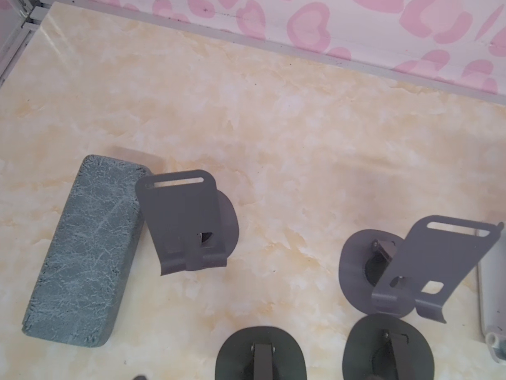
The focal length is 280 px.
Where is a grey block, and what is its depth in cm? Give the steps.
Location: (75, 301)
Edges: (52, 240), (130, 264)
Span in pixels = √((130 - 52)² + (264 - 240)²) = 82 px
Real span ≈ 6.9 cm
Distance = focal length · real span / span in pixels = 280 · 6.9 / 82 = 23.6 cm
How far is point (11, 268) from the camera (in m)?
0.27
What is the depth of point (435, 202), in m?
0.30
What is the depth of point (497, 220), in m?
0.30
